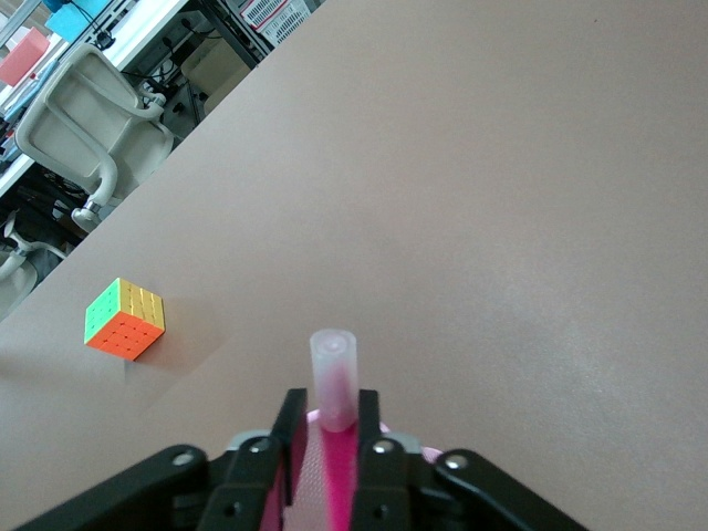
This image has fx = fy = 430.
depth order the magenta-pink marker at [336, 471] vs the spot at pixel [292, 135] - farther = spot at pixel [292, 135]
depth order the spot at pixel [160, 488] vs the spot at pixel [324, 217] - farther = spot at pixel [324, 217]
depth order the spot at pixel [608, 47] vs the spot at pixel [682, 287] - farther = spot at pixel [608, 47]
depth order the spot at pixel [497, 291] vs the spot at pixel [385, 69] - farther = spot at pixel [385, 69]
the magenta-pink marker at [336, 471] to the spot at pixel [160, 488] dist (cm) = 7.3
